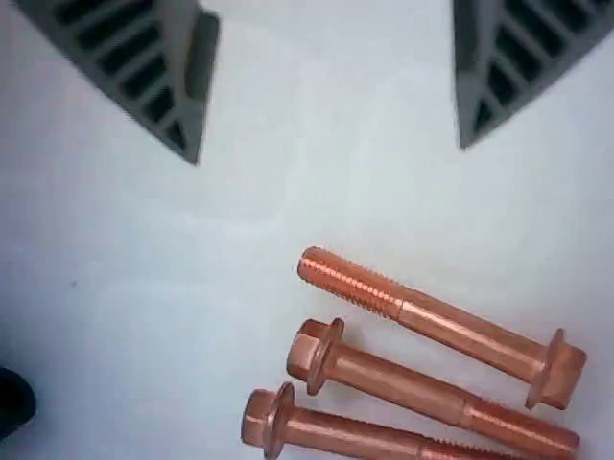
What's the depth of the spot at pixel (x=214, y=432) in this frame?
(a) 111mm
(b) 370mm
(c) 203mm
(c) 203mm
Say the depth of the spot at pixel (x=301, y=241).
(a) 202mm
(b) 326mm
(a) 202mm
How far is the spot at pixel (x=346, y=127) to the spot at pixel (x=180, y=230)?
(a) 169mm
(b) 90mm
(b) 90mm
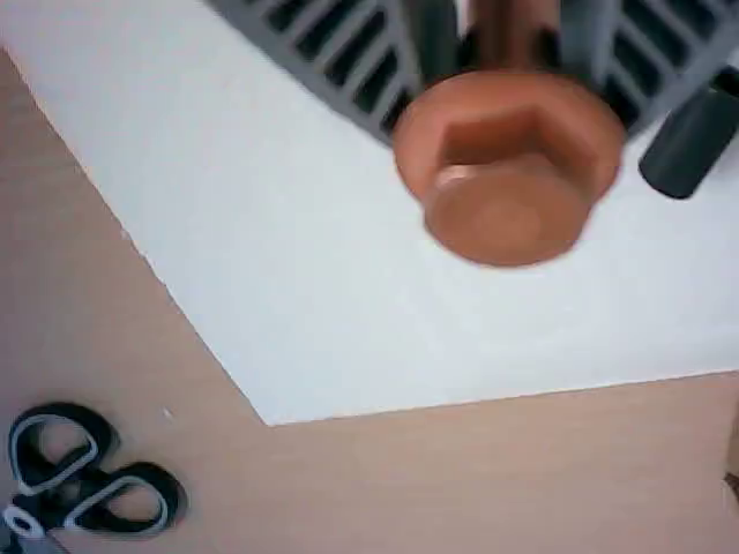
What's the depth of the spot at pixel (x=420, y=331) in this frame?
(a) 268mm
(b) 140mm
(a) 268mm
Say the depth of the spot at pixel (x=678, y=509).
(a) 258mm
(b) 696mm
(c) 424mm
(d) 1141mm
(a) 258mm
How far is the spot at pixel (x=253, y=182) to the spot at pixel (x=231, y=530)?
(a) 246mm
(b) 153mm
(b) 153mm
